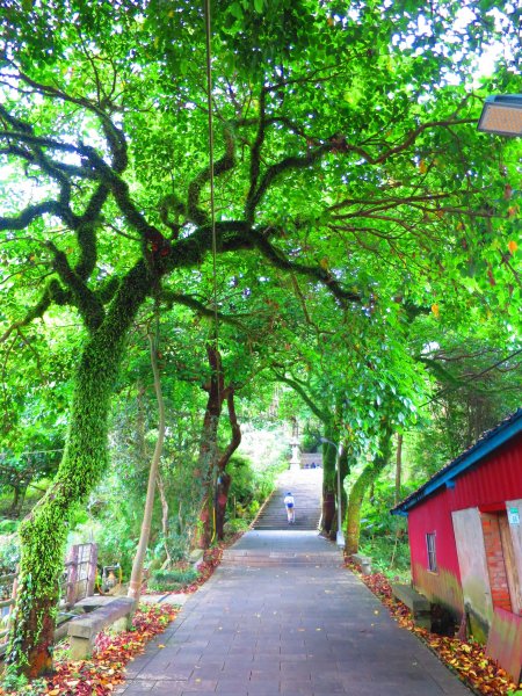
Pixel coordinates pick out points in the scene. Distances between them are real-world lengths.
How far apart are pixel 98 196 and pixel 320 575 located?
467 inches

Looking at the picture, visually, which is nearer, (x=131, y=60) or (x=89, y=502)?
(x=131, y=60)

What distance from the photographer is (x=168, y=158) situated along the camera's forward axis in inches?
349

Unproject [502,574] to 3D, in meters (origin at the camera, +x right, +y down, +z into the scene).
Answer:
(3.50, 3.28, 7.65)

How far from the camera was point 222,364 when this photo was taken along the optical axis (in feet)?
51.4

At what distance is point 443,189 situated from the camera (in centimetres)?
735

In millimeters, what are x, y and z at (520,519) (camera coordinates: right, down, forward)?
(3306, 2182, 6738)

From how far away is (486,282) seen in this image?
8203mm

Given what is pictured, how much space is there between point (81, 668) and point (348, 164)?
7689 millimetres

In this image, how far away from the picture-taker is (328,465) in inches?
955

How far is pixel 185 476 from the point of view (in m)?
14.1

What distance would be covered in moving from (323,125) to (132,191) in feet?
19.4

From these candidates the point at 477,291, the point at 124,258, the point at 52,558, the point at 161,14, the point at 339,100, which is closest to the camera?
the point at 161,14

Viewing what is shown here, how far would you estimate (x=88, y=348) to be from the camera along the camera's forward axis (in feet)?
24.1

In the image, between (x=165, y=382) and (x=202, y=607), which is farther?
(x=165, y=382)

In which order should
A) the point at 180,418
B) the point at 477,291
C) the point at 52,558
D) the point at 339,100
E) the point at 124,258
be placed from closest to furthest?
the point at 52,558 < the point at 339,100 < the point at 477,291 < the point at 124,258 < the point at 180,418

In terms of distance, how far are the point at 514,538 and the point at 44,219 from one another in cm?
1017

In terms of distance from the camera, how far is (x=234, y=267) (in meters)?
11.3

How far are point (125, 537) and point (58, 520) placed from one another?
9357 mm

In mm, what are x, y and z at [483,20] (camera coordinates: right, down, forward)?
(2487, -3669, 5918)

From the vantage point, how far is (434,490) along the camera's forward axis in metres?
10.5

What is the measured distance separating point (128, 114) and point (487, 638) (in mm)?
9923

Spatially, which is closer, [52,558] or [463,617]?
[52,558]
